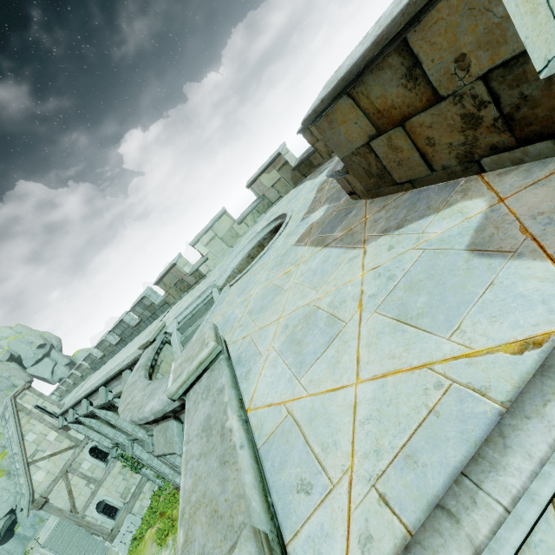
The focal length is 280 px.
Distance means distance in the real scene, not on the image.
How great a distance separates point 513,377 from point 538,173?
5.36 feet

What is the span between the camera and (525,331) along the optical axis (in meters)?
1.35

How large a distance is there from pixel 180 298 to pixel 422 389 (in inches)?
531

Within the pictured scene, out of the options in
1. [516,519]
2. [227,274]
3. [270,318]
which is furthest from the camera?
[227,274]

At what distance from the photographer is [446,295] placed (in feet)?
6.09

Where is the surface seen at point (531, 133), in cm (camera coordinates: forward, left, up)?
(199, -182, 103)

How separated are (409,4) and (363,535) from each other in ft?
10.0

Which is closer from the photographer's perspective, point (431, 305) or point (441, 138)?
point (431, 305)

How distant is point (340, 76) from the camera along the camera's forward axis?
272 centimetres

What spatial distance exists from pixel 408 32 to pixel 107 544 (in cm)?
3110

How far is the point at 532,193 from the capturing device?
75.5 inches

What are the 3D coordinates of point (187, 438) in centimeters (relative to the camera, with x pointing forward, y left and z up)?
(279, 90, -162)

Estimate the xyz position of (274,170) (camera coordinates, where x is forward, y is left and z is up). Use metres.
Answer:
(11.22, 0.12, 4.33)

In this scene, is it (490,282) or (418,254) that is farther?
(418,254)

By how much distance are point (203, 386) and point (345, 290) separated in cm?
211

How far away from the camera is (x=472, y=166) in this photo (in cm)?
252

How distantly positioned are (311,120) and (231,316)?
11.4 ft

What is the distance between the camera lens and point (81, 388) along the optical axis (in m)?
22.3

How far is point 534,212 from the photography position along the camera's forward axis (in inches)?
70.6

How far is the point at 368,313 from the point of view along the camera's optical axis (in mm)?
2318

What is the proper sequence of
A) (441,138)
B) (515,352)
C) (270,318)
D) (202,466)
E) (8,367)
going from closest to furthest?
1. (515,352)
2. (202,466)
3. (441,138)
4. (270,318)
5. (8,367)

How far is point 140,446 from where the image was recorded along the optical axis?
1977 cm

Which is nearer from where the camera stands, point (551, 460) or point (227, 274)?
point (551, 460)
